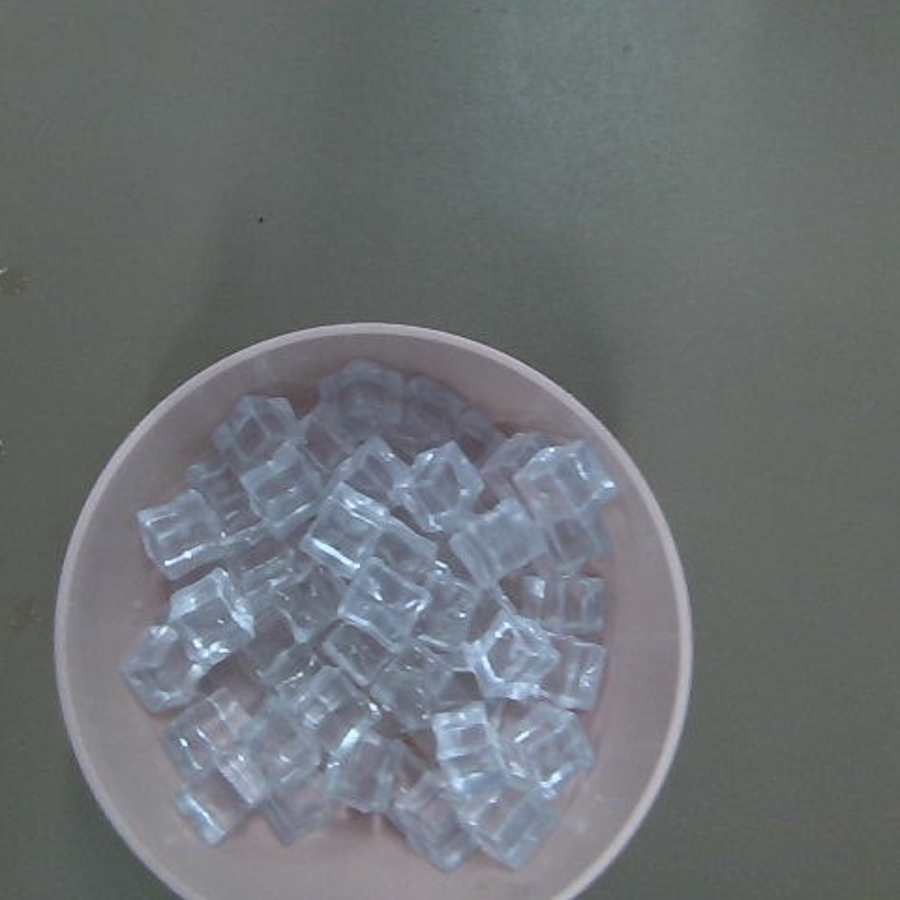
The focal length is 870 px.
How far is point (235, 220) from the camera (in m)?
0.375
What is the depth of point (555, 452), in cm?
29.2
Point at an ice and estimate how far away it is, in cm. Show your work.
Position in the image: (164, 675)
Endpoints: (139, 644), (187, 701)
Span in pixels = √((187 − 139)² + (701 − 644)²) = 75 px
Real span ≈ 2.7 cm
Depth = focal length × real span / span in pixels = 870 × 2.7 / 75 = 31.3 cm
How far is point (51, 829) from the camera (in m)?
0.368
